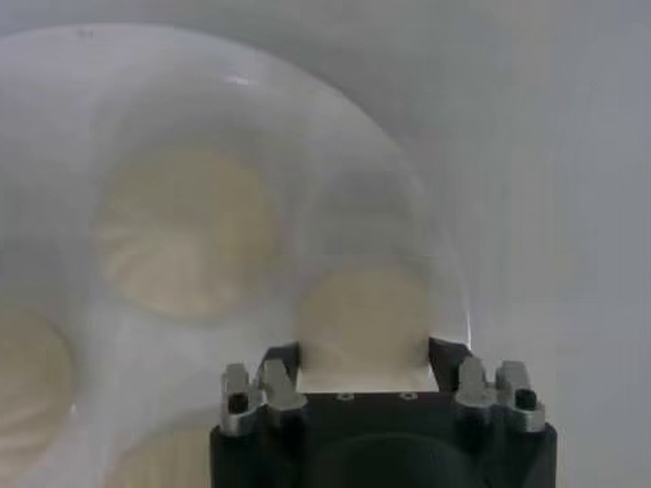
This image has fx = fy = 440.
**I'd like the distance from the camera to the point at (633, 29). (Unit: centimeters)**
roughly 30.6 centimeters

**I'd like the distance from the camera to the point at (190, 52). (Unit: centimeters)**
roughly 19.4 centimeters

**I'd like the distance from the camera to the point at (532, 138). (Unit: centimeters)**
roughly 28.2 centimeters

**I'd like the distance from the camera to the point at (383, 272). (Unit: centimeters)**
roughly 24.8 centimeters

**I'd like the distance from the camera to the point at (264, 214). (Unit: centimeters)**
roughly 22.1 centimeters

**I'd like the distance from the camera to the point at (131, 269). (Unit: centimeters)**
roughly 20.5 centimeters

